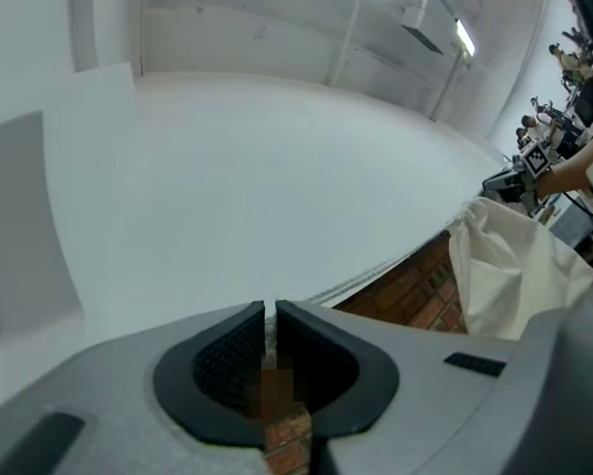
point 239,50 depth estimate: 106 centimetres.
point 320,92 depth estimate: 132 centimetres.
point 412,322 depth estimate: 50 centimetres.
point 254,107 depth estimate: 73 centimetres.
point 326,34 depth estimate: 122 centimetres.
